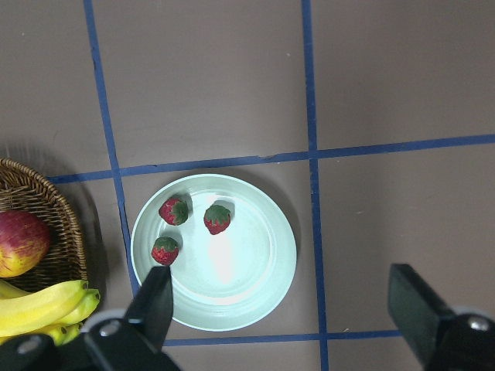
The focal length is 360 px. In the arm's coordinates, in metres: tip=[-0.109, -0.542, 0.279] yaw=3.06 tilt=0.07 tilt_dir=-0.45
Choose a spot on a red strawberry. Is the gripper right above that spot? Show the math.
Red strawberry: at (217, 216)
Spot straight below the gripper: (283, 175)
Error right in the picture ≈ -0.075 m
Error up in the picture ≈ -0.041 m
Picture right, in the arm's axes = (cos(yaw), sin(yaw)) = (cos(3.06), sin(3.06)) = (-0.997, 0.082)
Picture up, in the arm's axes = (-sin(yaw), cos(yaw)) = (-0.082, -0.997)
Move = error right × picture right + error up × picture up = -0.075 × (-0.997, 0.082) + (-0.041) × (-0.082, -0.997) = (0.078, 0.035) m
Goal = tip + move = (-0.109, -0.542) + (0.078, 0.035) = (-0.031, -0.507) m
Length of the move = √(0.078² + 0.035²) = 0.085 m
Lined up (within 0.02 m)? 0.085 ≥ 0.02, so no
